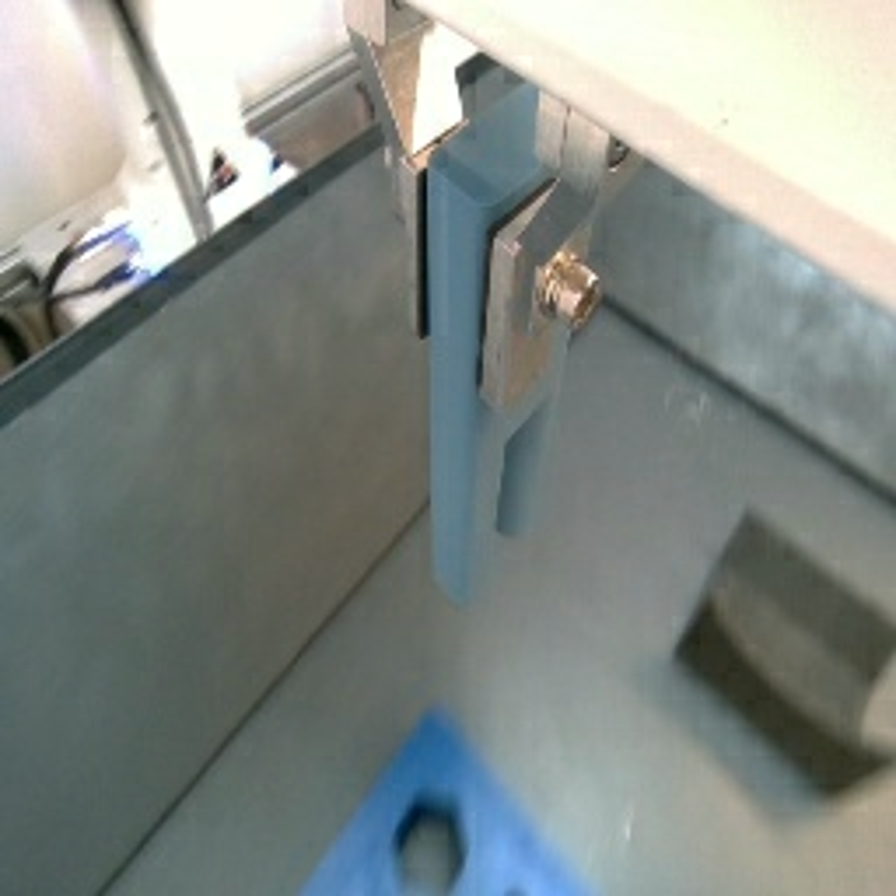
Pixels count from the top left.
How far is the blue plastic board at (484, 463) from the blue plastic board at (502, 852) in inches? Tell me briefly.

Best guess: 8.5 in.

